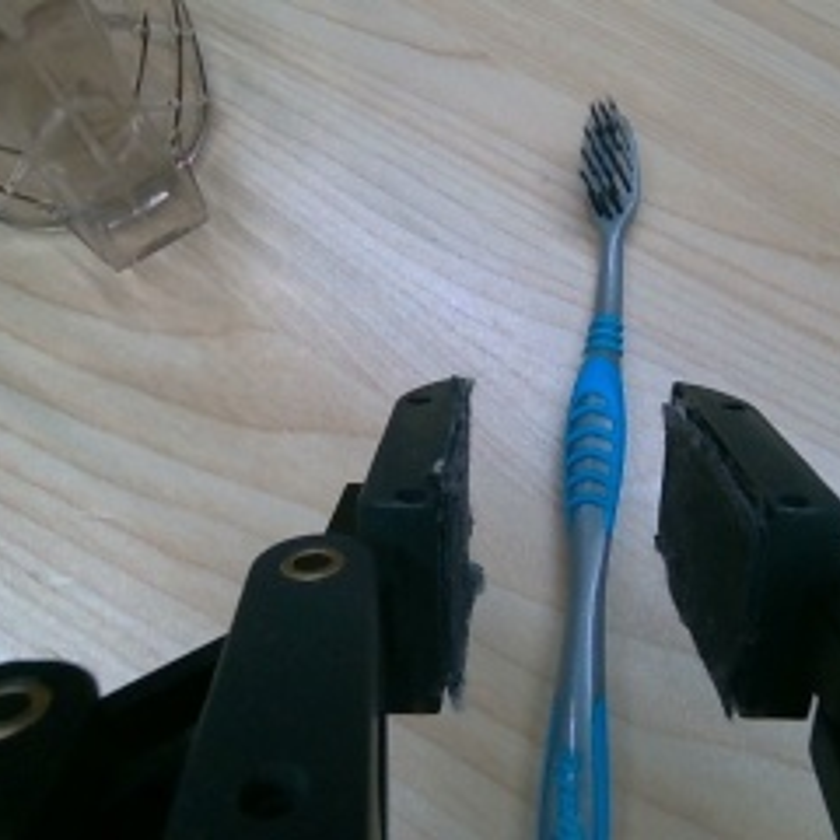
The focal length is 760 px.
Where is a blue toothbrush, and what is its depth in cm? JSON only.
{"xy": [593, 435], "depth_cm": 16.0}
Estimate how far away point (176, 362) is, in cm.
17.4
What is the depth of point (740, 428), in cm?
8.7
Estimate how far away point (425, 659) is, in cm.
8.0
